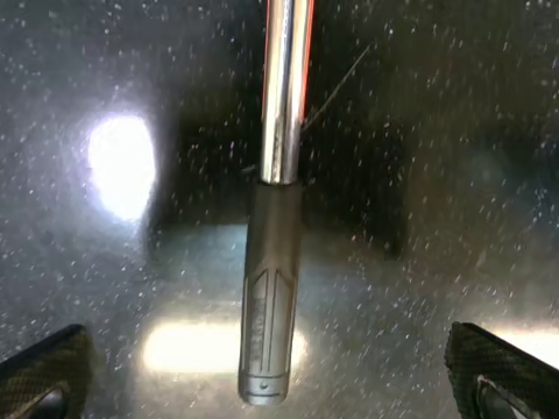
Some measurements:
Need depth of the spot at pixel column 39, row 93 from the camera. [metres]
0.098 m
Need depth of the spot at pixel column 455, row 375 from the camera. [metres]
0.095 m
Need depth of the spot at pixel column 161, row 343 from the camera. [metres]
0.132 m
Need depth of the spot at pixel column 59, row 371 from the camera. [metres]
0.079 m
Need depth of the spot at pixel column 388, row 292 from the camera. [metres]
0.123 m
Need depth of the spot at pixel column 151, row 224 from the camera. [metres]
0.113 m
